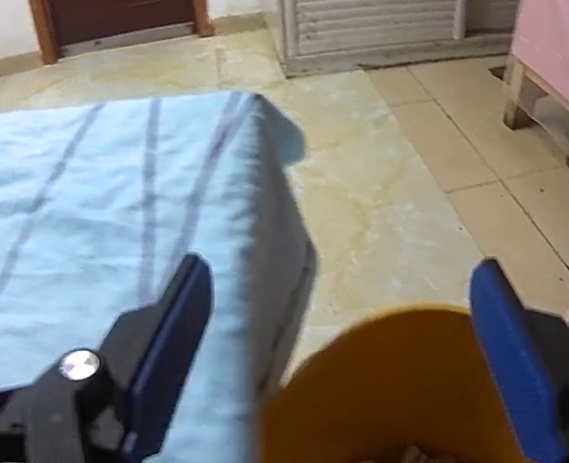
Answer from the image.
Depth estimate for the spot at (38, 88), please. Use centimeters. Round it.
Around 209 cm.
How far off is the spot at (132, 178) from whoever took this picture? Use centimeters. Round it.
26 cm or so.
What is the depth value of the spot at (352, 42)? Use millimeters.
Estimated at 1880 mm.
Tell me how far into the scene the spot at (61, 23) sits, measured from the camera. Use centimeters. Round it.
About 222 cm from the camera.
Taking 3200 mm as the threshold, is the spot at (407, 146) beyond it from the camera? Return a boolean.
False
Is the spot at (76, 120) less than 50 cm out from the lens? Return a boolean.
True
